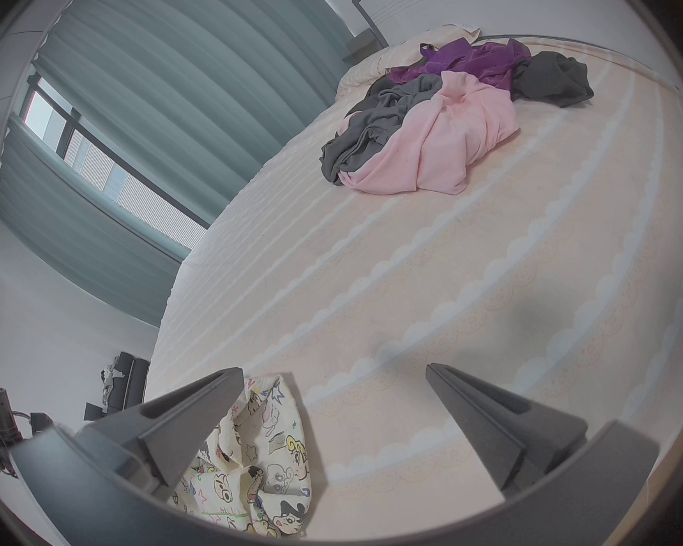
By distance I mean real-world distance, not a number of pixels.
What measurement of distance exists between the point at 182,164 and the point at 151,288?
1319 millimetres

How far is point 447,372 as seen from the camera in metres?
0.076

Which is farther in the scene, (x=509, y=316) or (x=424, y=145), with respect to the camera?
(x=424, y=145)

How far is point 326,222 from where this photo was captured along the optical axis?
12.62 inches

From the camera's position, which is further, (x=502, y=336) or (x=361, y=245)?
(x=361, y=245)

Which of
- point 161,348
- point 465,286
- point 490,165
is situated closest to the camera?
point 465,286

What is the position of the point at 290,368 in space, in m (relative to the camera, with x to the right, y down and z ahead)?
(-0.058, 0.111, 0.216)

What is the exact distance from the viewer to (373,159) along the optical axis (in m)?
0.239

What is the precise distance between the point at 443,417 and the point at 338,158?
357 millimetres

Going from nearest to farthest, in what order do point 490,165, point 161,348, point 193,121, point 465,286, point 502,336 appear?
point 502,336 < point 465,286 < point 490,165 < point 161,348 < point 193,121

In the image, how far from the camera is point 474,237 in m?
0.168

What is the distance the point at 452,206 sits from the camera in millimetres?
198

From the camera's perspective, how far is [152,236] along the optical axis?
1235 millimetres

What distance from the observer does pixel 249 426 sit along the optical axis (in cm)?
19.3

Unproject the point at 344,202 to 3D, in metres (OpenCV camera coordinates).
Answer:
(0.005, -0.114, 0.318)

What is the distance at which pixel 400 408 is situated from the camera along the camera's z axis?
0.449 ft

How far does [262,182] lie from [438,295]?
875mm

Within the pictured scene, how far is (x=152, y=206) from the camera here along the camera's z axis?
1.187 metres

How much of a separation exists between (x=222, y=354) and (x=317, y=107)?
155.6 cm

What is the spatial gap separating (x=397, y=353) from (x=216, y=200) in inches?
65.48

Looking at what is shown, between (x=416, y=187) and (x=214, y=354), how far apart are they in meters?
0.441

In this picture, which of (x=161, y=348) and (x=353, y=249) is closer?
(x=353, y=249)

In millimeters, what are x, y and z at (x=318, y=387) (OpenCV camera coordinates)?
(-21, 115, 185)
